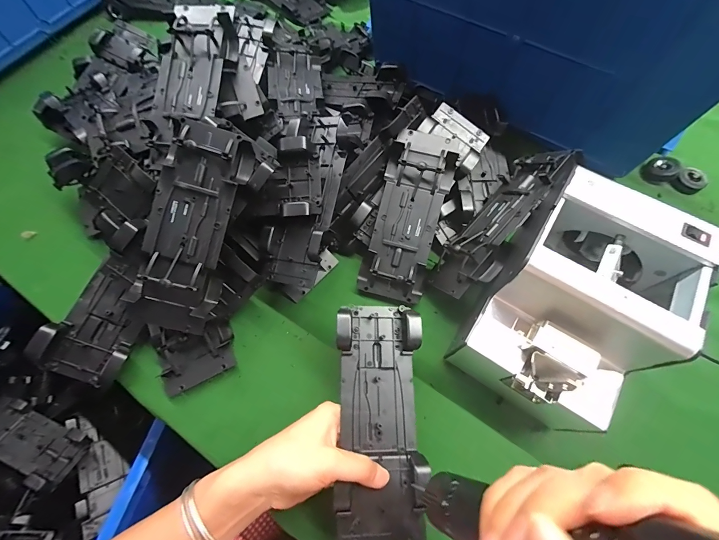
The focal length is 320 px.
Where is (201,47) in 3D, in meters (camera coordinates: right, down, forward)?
(-0.171, -0.242, 0.349)

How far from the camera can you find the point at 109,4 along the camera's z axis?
23.07 inches

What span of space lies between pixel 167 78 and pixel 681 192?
681 millimetres

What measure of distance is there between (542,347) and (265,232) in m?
0.285

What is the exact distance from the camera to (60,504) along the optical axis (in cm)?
50.8

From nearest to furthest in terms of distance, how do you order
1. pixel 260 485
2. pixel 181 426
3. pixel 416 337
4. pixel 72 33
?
pixel 260 485 < pixel 416 337 < pixel 181 426 < pixel 72 33

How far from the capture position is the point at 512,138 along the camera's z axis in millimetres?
437

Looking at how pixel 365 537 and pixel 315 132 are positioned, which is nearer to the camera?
pixel 365 537

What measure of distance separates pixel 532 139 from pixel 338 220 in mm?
295

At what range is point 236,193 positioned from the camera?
0.311 m

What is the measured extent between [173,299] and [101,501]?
1.622 ft

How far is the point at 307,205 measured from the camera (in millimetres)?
327

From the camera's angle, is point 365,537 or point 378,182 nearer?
point 365,537

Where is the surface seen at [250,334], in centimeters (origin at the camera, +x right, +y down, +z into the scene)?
(-12.3, 7.3, 36.4)

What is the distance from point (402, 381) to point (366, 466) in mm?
78

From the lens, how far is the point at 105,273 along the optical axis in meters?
0.334

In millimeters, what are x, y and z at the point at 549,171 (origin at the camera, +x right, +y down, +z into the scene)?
(197, -102, 333)

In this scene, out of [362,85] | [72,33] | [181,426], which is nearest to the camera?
[181,426]

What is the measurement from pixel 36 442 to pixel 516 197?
80.2cm

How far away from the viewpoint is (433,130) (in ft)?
1.279

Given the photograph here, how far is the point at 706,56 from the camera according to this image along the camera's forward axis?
29.7cm

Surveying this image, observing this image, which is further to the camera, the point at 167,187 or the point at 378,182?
the point at 378,182

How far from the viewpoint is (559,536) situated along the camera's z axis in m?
0.118
